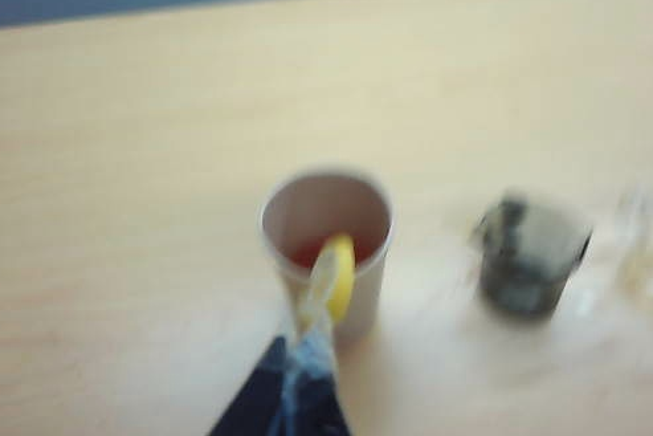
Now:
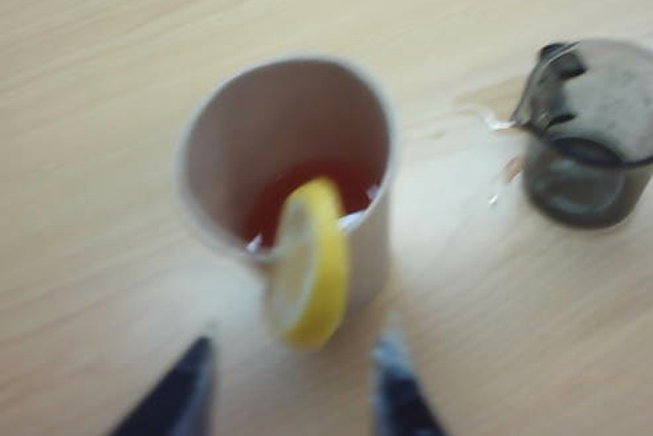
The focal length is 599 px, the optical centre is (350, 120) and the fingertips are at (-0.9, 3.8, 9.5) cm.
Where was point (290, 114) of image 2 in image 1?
[330, 202]
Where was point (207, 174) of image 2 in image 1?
[274, 226]
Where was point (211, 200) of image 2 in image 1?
[276, 241]
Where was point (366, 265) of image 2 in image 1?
[361, 304]
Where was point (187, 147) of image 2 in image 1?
[268, 208]
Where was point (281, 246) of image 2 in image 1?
[315, 273]
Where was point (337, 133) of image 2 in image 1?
[356, 219]
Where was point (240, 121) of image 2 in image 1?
[298, 201]
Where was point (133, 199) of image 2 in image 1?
[207, 239]
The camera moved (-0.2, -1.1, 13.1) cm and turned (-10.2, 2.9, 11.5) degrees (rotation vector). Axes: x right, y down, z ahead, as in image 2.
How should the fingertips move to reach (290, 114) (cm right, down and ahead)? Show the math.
Match in image 1: (330, 202)
Lens distortion: small, but the shift is too small to rely on once the turn is undone
Estimated depth ≈ 23.2 cm
Right of the camera = (x − centre x) × depth / focal length = (290 − 350) × 23.2 / 599 = -2.3 cm
Down from the camera = (y − centre y) × depth / focal length = (114 − 120) × 23.2 / 599 = -0.2 cm
From the fingertips = (right, down, depth) − fingertips = (-2.3, -0.2, 23.2) − (-0.9, 3.8, 9.5) = (-1.4, -4.0, 13.7) cm
Between the fingers? no
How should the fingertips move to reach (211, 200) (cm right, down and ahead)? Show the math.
Match in image 1: (276, 241)
Lens distortion: small
With the camera's turn undone = (276, 241) rotated by (10.2, -2.9, -11.5) degrees = (262, 149)
Parallax in x = 262 − 211 = 51 px
Pixels from centre = 262 − 350 = -88 px
Depth = (focal length × move right − pixels from centre × move ahead) / parallax = (599 × (-0.2) − (-88) × 13.1) / 51 = (-119.8 − (-1152.8)) / 51 = 1033 / 51 = 20.3 cm
Right of the camera = (x − centre x) × depth / focal length = (211 − 350) × 20.3 / 599 = -4.7 cm
Down from the camera = (y − centre y) × depth / focal length = (200 − 120) × 20.3 / 599 = 2.7 cm
From the fingertips = (right, down, depth) − fingertips = (-4.7, 2.7, 20.3) − (-0.9, 3.8, 9.5) = (-3.8, -1.1, 10.8) cm
Between the fingers? no
